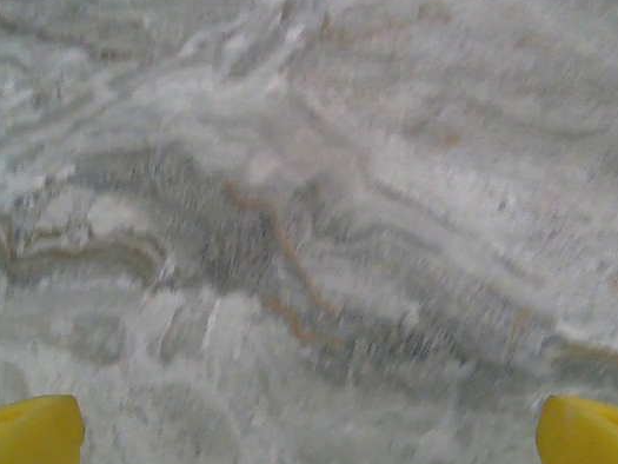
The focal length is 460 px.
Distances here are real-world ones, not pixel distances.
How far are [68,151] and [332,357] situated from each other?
0.421ft

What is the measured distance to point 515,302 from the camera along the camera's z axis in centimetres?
12.9

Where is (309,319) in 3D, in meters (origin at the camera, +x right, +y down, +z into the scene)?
(0.000, 0.025, 0.131)

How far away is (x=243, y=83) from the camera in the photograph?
189 mm

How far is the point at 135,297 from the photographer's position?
5.47 inches

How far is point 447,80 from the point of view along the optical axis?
180mm

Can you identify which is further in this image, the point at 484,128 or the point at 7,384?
the point at 484,128

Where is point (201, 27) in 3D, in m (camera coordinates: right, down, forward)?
(-0.049, -0.093, 0.211)

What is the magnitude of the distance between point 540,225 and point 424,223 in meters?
0.035

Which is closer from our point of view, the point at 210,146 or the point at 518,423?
the point at 518,423

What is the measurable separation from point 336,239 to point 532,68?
0.352 ft

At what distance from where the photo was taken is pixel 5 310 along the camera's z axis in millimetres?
140

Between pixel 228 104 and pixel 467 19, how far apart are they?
10.8cm

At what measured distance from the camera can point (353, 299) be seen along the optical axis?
13.3 centimetres

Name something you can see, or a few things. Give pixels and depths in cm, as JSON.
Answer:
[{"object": "table", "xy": [297, 201], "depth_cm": 15.4}]

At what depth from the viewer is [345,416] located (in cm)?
11.6

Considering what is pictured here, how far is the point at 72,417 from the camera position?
0.291 feet
